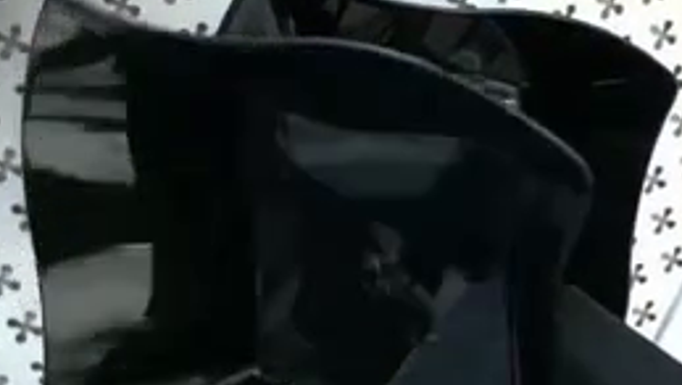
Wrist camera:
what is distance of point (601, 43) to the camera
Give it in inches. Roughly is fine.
approximately 6 inches
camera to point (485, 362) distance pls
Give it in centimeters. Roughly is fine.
approximately 8 centimeters
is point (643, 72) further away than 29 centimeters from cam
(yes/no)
no
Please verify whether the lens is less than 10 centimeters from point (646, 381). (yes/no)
yes
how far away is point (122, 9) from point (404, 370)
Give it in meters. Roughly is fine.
approximately 0.12 meters
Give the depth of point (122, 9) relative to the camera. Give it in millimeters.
approximately 182 millimeters
